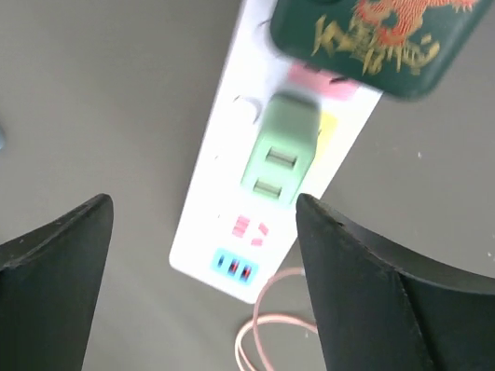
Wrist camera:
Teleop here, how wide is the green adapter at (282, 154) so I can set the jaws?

2.5 centimetres or so.

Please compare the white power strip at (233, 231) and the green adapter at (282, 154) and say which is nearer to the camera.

the green adapter

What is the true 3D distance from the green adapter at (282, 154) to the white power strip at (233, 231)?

That's roughly 11.3 centimetres.

